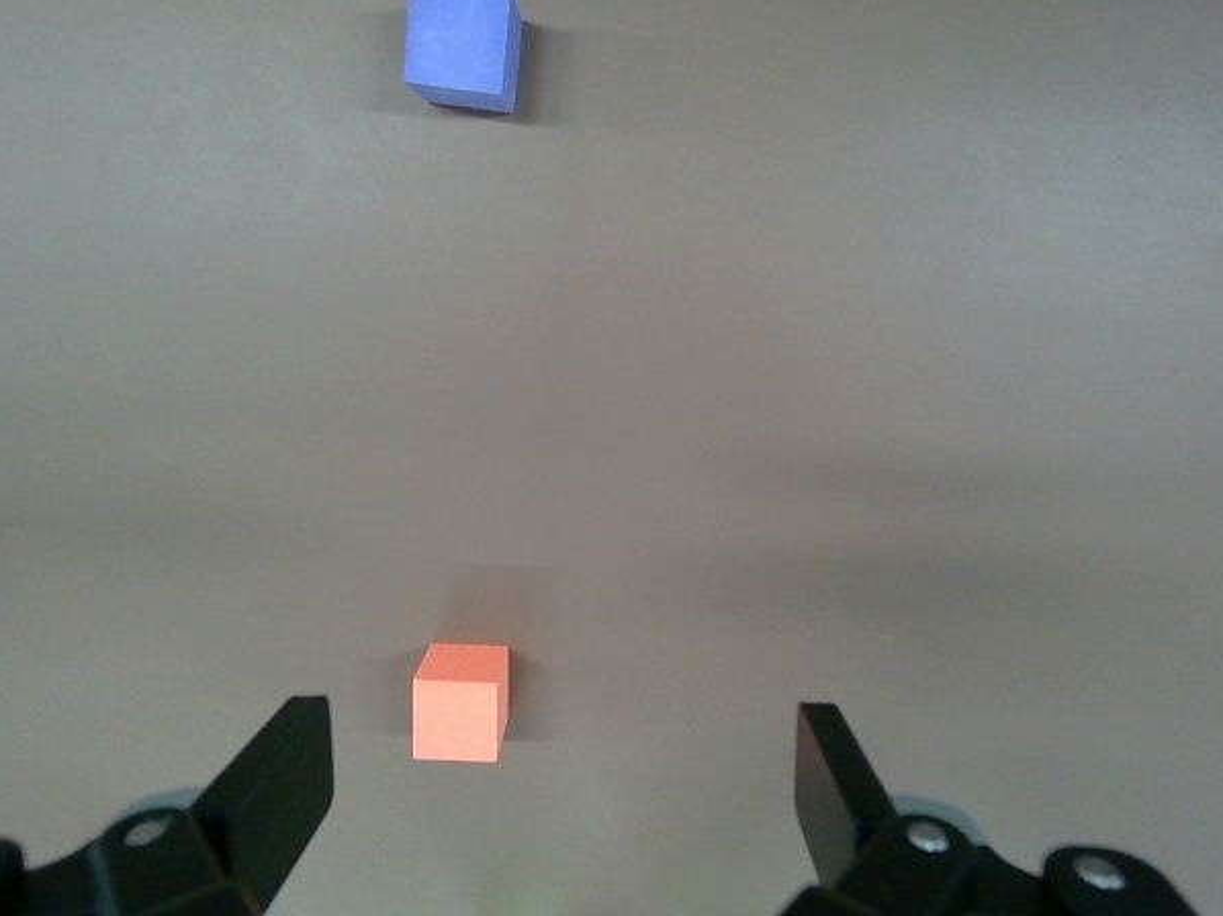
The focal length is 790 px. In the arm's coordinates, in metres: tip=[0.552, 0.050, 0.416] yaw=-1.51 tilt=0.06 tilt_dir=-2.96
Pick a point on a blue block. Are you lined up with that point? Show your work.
Blue block: at (465, 25)
Going straight down, the gripper lands at: (597, 408)
Offset right in the image ≈ -0.074 m
Offset up in the image ≈ 0.241 m
Image right, in the arm's axes = (cos(yaw), sin(yaw)) = (cos(-1.51), sin(-1.51)) = (0.061, -0.998)
Image up, in the arm's axes = (-sin(yaw), cos(yaw)) = (0.998, 0.061)
Move = offset right · image right + offset up · image up = -0.074 · (0.061, -0.998) + 0.241 · (0.998, 0.061) = (0.236, 0.089) m
Goal = tip + move = (0.552, 0.050) + (0.236, 0.089) = (0.788, 0.139) m
Distance to move = √(0.236² + 0.089²) = 0.252 m
Lined up (within 0.02 m)? 0.252 ≥ 0.02, so no
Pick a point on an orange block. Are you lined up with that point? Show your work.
Orange block: at (461, 681)
Going straight down, the gripper lands at: (597, 408)
Offset right in the image ≈ -0.100 m
Offset up in the image ≈ -0.188 m
Image right, in the arm's axes = (cos(yaw), sin(yaw)) = (cos(-1.51), sin(-1.51)) = (0.061, -0.998)
Image up, in the arm's axes = (-sin(yaw), cos(yaw)) = (0.998, 0.061)
Move = offset right · image right + offset up · image up = -0.100 · (0.061, -0.998) + (-0.188) · (0.998, 0.061) = (-0.194, 0.088) m
Goal = tip + move = (0.552, 0.050) + (-0.194, 0.088) = (0.358, 0.138) m
Distance to move = √((-0.194)² + 0.088²) = 0.213 m
Lined up (within 0.02 m)? 0.213 ≥ 0.02, so no
